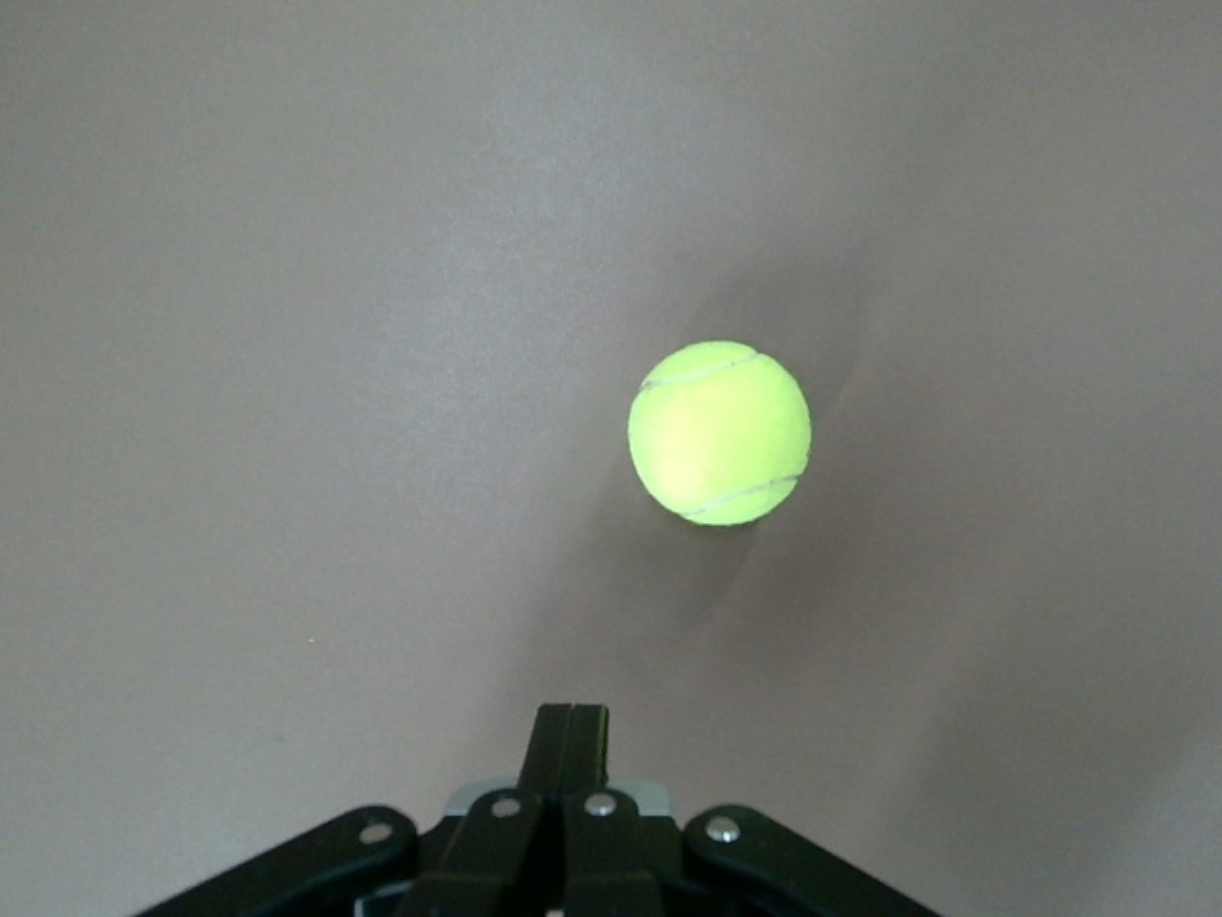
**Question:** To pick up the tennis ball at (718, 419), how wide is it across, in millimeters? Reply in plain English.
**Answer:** That'd be about 63mm.

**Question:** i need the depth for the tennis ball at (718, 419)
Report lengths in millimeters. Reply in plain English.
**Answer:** Maybe 249mm.

